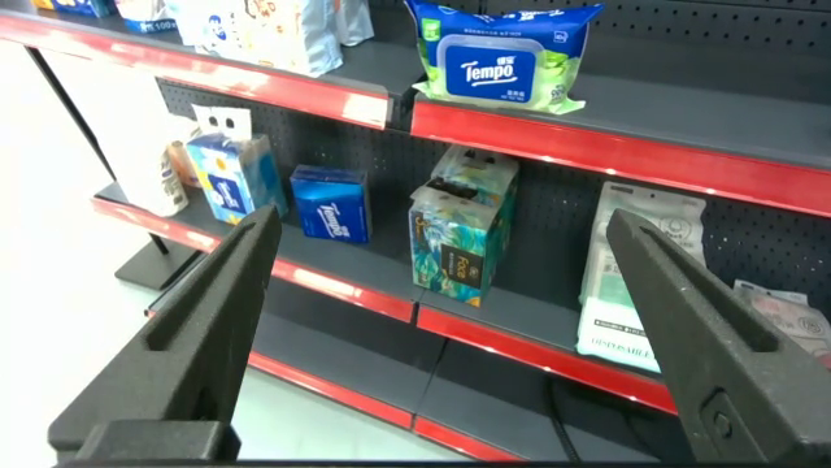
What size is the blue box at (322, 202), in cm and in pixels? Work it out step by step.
Actual span ≈ 14.1 cm
Edge pixels: (296, 200), (369, 207)
Span in the image = √((369 - 296)² + (207 - 200)²) = 73 px
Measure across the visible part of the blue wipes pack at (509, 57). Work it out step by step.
Actual span ≈ 16.7 cm
Edge pixels: (421, 55), (581, 59)
Span in the image = √((581 - 421)² + (59 - 55)²) = 160 px
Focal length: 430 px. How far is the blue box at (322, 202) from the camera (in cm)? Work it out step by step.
Distance from the camera = focal length · actual span / span in the image = 430 · 14.1 / 73 = 83.1 cm
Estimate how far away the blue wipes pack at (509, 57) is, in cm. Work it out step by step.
Distance from the camera = focal length · actual span / span in the image = 430 · 16.7 / 160 = 44.9 cm
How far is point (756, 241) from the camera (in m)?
0.748
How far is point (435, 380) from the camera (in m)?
1.032
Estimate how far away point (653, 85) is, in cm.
51.3
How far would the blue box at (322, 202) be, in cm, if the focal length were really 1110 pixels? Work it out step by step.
Distance from the camera = focal length · actual span / span in the image = 1110 · 14.1 / 73 = 214.4 cm
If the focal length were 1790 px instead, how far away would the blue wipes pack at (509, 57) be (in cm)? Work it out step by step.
Distance from the camera = focal length · actual span / span in the image = 1790 · 16.7 / 160 = 186.8 cm
